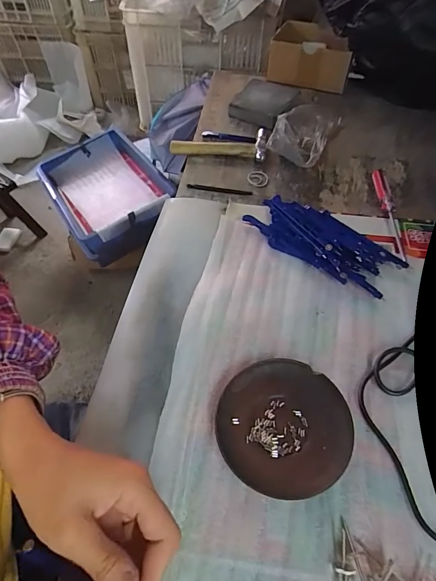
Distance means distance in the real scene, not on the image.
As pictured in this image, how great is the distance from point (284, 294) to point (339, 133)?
377 millimetres

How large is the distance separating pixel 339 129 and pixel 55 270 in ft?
3.248

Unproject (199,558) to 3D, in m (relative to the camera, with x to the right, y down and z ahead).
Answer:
(-0.014, 0.201, 0.267)

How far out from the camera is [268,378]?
33.9 centimetres

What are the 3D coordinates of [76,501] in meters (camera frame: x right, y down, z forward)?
(-0.085, 0.127, 0.214)

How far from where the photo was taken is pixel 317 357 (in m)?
0.361

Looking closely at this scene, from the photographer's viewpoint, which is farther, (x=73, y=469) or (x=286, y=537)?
(x=286, y=537)

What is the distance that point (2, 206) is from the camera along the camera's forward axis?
4.272 feet

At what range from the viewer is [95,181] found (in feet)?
3.676

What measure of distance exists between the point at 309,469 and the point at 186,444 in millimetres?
106

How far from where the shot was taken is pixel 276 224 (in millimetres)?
458

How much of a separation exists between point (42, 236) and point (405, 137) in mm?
1182

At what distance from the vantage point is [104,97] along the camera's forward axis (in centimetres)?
167.3

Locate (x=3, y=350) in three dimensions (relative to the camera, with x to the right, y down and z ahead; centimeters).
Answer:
(-16.3, 4.5, 27.1)

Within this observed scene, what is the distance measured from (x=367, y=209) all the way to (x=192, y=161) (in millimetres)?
273

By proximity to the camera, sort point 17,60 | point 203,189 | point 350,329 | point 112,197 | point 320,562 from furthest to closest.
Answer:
point 17,60 > point 112,197 > point 203,189 > point 350,329 > point 320,562

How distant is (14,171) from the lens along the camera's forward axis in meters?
1.456

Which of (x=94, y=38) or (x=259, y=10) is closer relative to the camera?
(x=259, y=10)

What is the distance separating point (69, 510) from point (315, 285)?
317mm

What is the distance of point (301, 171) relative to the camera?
0.536 metres

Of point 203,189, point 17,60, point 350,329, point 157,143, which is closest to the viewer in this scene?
point 350,329

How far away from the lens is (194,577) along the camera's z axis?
0.852ft

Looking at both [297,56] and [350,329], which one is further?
[297,56]
